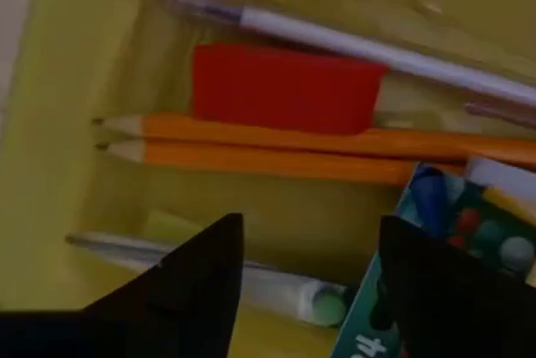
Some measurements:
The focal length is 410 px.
right or left: gripper position relative to the pale pen at 406,61 in the photo?
left
The green-handled scissors at 268,295 right or left of gripper?
left
Looking at the photo, should the gripper move up or down to increase its distance from the green-handled scissors at 268,295?
up
Is the Euclidean distance from the gripper fingertips to the red block at 286,89 greater than 2 cm? (yes/no)
yes
